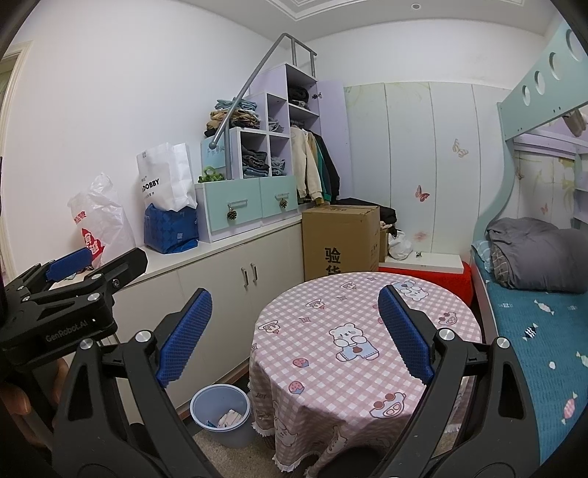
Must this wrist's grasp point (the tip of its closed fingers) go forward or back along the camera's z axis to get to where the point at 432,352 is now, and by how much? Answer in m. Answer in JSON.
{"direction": "back", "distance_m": 0.068}

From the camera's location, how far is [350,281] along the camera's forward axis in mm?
722

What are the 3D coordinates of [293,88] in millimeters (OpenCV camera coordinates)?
(-11, -1188, 1701)

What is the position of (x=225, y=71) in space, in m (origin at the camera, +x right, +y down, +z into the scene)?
(-0.535, -1.187, 1.391)

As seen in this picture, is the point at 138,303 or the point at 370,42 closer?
the point at 138,303

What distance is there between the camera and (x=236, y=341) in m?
1.067

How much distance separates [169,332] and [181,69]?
1649 mm

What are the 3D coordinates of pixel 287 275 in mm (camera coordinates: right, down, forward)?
(-50, 315, 1416)

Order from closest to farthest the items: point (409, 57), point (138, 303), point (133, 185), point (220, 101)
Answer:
point (138, 303), point (133, 185), point (220, 101), point (409, 57)

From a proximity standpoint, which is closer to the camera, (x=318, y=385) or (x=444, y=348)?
(x=444, y=348)

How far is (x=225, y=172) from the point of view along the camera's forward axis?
1.185 metres

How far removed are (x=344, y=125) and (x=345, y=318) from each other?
1721 millimetres

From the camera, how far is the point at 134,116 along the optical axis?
3.042 ft

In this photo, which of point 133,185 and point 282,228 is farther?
point 282,228

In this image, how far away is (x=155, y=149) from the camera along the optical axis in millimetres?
862

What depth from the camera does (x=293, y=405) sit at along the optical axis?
0.970 feet

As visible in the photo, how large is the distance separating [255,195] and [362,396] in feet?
3.749

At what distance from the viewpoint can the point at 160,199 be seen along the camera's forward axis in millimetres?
886

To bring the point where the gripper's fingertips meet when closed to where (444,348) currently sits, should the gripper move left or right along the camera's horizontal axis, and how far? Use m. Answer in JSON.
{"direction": "right", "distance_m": 0.053}

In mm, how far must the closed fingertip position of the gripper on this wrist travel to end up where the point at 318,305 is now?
508

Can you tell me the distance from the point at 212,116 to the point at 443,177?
176.5 cm

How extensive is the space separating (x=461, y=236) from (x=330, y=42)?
2.210 metres

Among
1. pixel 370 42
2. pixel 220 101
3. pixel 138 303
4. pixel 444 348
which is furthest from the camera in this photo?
pixel 370 42

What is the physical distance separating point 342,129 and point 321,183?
24.53 inches

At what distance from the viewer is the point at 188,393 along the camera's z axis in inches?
30.85

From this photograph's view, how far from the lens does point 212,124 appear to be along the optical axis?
1245 mm

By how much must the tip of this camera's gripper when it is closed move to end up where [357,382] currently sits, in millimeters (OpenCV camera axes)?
(108, 238, 189)
